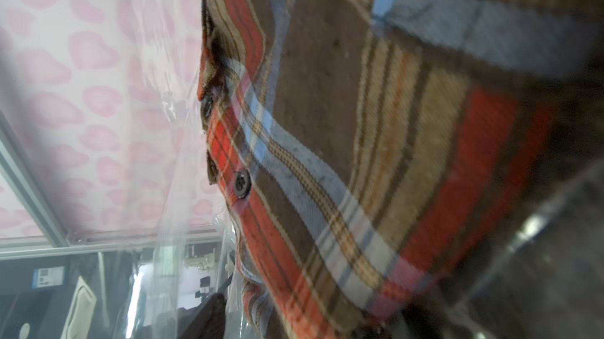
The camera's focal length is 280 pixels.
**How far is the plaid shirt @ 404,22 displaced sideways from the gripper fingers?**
right: 0.7 in

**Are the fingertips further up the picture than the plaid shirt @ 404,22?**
no

